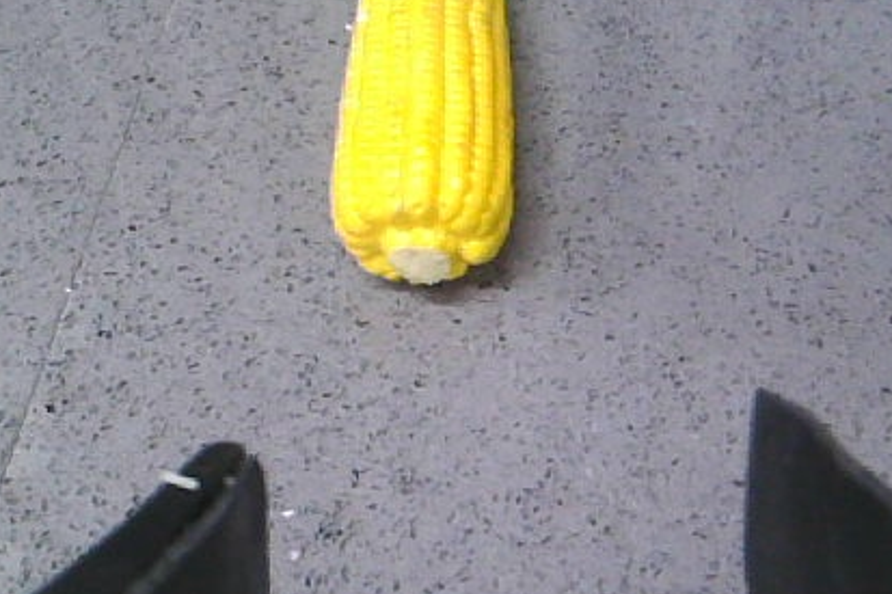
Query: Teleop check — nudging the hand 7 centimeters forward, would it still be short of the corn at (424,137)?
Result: Yes.
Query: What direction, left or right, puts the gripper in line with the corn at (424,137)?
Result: Left.
